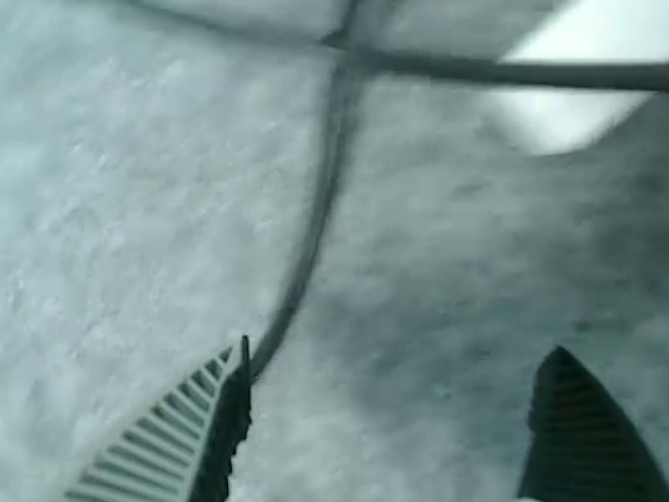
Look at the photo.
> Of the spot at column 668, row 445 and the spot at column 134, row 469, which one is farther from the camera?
spot at column 668, row 445
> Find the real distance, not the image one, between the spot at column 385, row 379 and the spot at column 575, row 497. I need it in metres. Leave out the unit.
0.07
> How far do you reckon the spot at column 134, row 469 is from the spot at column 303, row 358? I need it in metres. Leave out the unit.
0.08
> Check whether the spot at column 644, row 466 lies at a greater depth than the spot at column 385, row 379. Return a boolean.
false
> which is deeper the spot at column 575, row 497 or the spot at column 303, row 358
spot at column 303, row 358
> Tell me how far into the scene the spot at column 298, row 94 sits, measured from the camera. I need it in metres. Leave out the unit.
0.16
